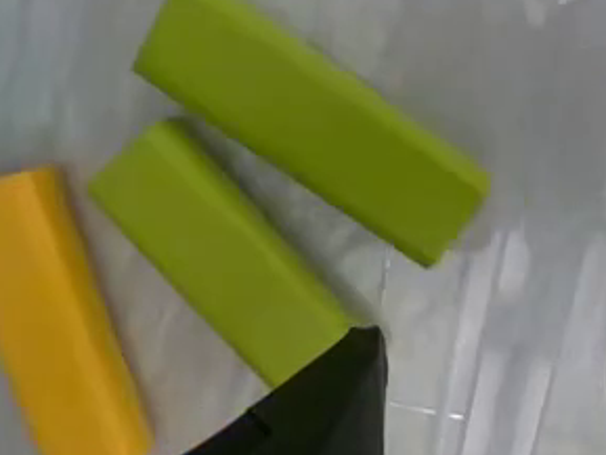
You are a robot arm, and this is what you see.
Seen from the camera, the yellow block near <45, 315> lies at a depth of 0.173 m.
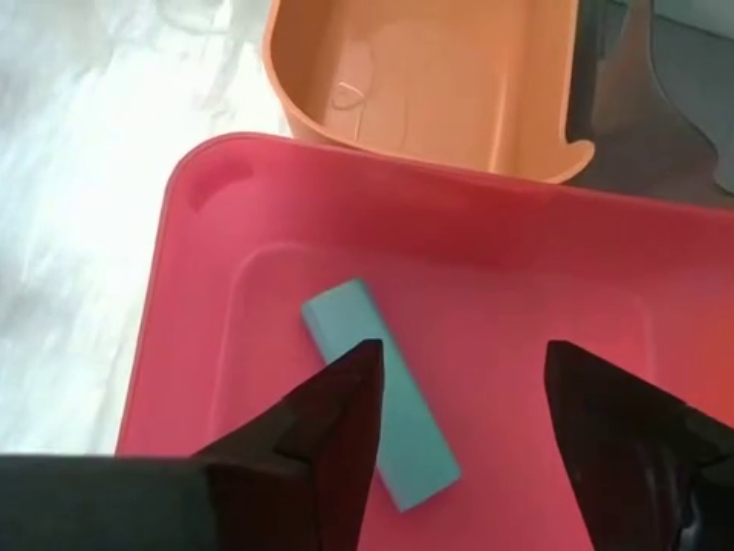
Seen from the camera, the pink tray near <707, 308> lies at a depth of 0.174 m.
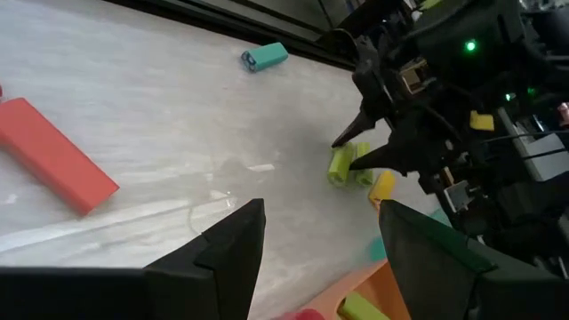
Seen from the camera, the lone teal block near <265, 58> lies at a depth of 0.351 m.
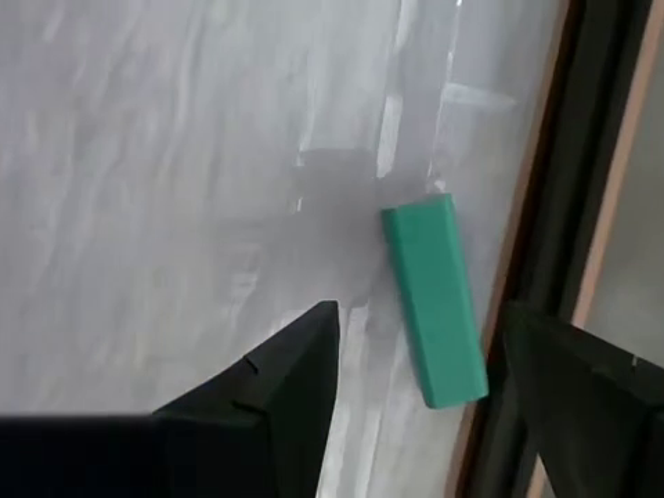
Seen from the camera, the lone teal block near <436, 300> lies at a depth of 0.163 m.
